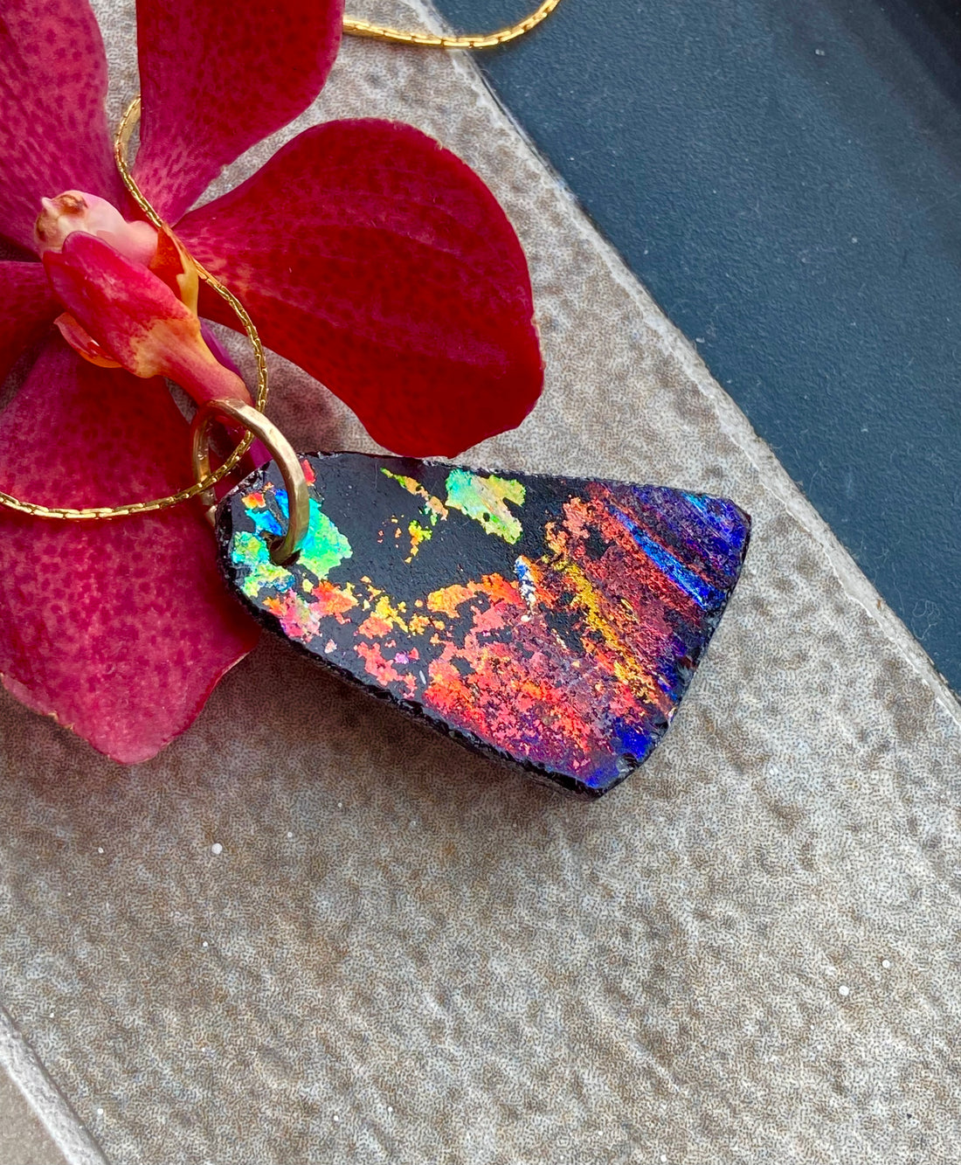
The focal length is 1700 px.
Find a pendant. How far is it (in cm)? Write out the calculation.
Position in the image: (495, 598)
Edge pixels: (220, 542), (705, 644)
Apparent size = sqrt((705 - 220)**2 + (644 - 542)**2) = 496 px
Physical size ~ 3.1 cm
Depth = focal length * physical size / apparent size = 1700 * 3.1 / 496 = 10.6 cm
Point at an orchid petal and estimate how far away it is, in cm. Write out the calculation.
Position in the image: (383, 282)
Edge pixels: (261, 170), (527, 412)
Apparent size = sqrt((527 - 261)**2 + (412 - 170)**2) = 360 px
Physical size ~ 2.2 cm
Depth = focal length * physical size / apparent size = 1700 * 2.2 / 360 = 10.4 cm
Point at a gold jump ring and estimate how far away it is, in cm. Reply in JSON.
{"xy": [275, 451], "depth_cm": 9.8}
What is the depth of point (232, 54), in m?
0.10
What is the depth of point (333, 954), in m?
0.11
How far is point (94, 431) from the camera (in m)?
0.10
